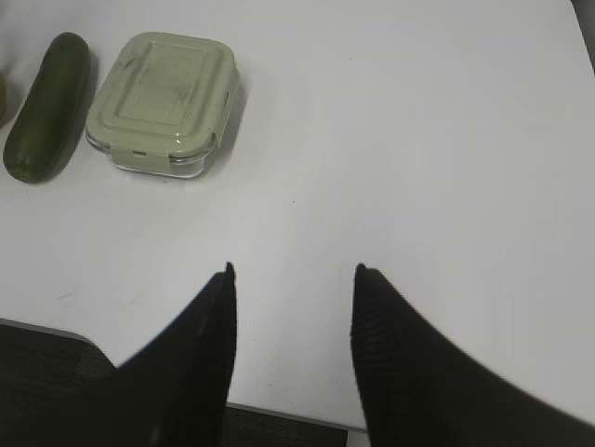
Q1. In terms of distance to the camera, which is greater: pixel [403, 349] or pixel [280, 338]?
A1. Pixel [280, 338].

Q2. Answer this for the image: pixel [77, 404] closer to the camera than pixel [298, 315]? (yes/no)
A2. Yes.

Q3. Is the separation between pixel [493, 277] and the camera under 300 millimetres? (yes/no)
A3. No.

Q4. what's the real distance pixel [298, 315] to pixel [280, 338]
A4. 23 millimetres.

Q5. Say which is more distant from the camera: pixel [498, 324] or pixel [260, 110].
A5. Pixel [260, 110].

